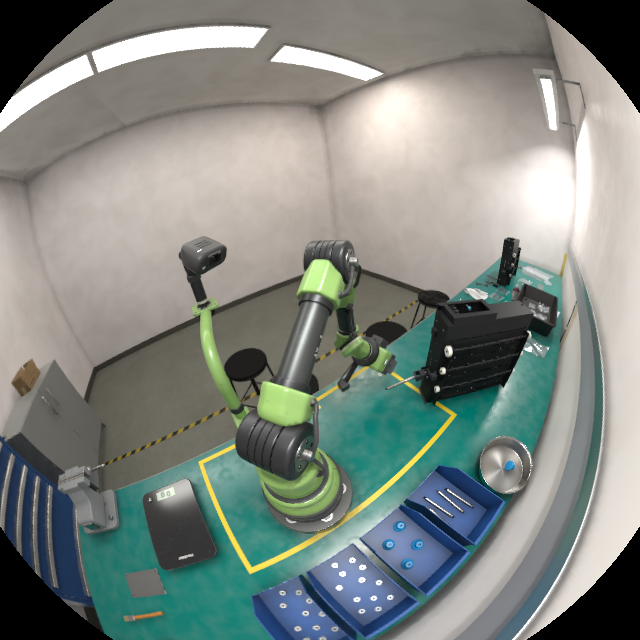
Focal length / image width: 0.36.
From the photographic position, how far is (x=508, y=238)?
3.309ft

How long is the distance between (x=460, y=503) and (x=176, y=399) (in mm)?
2025

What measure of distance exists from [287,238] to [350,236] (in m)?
0.936

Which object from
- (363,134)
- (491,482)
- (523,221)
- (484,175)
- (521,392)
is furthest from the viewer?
(363,134)

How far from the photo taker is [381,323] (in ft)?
4.652

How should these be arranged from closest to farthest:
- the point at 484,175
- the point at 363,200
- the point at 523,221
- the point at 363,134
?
the point at 523,221
the point at 484,175
the point at 363,134
the point at 363,200

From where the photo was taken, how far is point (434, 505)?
0.319 metres

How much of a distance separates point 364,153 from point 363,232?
1105 millimetres

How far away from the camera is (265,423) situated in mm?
231

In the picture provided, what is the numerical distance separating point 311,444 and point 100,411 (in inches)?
104.34

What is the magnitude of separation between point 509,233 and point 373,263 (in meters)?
1.902

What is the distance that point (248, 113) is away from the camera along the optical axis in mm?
1947

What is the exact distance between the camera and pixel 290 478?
20.6cm

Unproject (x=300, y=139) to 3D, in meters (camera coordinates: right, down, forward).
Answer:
(-0.270, -2.498, 2.484)

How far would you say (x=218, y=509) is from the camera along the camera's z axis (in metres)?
0.360

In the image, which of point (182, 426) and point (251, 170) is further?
point (251, 170)

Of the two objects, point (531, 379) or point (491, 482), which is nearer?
point (491, 482)

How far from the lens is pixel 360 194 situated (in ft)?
8.886

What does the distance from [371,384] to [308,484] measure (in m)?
0.442

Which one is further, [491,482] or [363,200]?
[363,200]

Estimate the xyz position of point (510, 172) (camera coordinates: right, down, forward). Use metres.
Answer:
(1.587, -1.229, 1.152)

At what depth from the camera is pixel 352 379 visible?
681mm

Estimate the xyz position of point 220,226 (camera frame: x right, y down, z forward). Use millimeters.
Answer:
(-1208, -1135, 2450)
